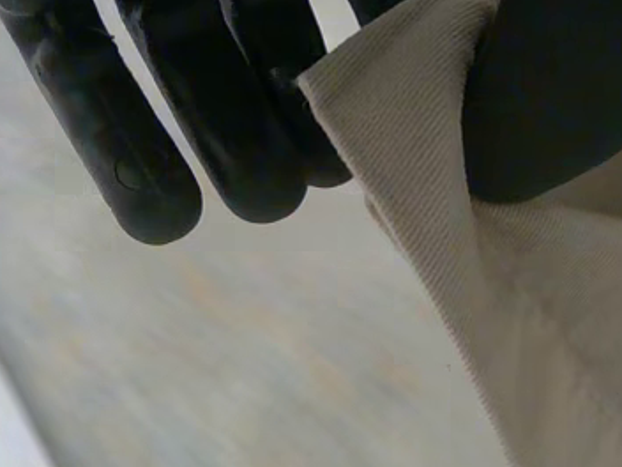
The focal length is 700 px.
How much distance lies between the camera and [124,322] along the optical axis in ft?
2.337

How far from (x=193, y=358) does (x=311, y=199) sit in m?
0.193

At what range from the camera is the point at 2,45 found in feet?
2.862

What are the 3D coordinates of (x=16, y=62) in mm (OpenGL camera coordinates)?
(-358, 208, -856)

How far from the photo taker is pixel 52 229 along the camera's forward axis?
77.0 cm

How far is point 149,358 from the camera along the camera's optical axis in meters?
0.694

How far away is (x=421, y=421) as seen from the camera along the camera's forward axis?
60.0 cm

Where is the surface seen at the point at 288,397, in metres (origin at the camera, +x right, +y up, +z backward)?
(-0.020, -0.150, -0.641)

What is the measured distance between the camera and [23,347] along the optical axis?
73.9cm

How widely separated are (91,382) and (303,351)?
0.734 feet

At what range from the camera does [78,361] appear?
0.715 m

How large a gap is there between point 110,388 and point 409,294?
31.1cm

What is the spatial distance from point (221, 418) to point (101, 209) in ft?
0.872

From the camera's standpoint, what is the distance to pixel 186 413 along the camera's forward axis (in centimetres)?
66.6

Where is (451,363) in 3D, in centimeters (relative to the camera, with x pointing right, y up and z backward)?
(12.4, -11.4, -60.5)

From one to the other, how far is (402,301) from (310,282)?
0.091 meters

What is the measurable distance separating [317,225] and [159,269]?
17.1 centimetres

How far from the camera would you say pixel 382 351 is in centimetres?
62.7
